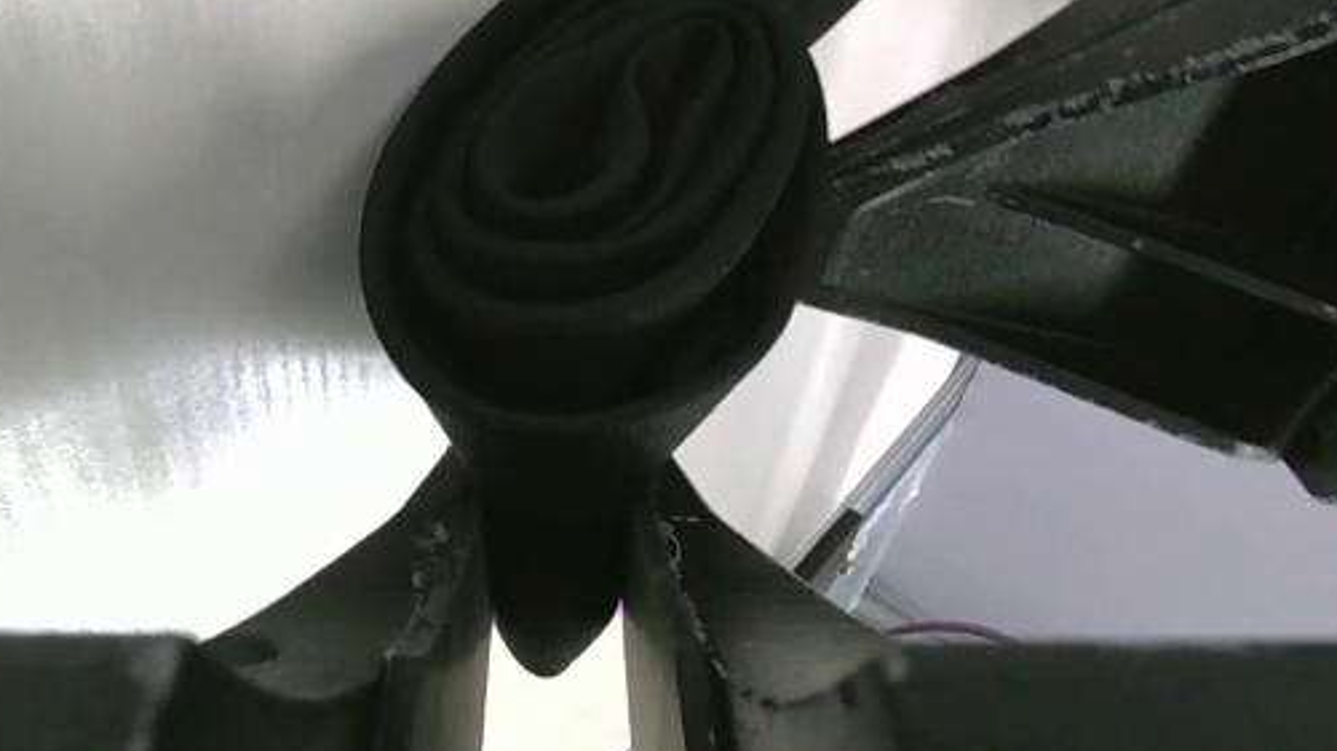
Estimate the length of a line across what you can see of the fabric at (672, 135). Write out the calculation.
True size ≈ 5.2 cm
Opposite edges: (482, 22), (813, 219)
Size in pixels = √((813 − 482)² + (219 − 22)²) = 385 px
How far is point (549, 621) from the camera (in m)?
0.130
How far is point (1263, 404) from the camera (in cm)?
14.7
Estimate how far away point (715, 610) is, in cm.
8.3
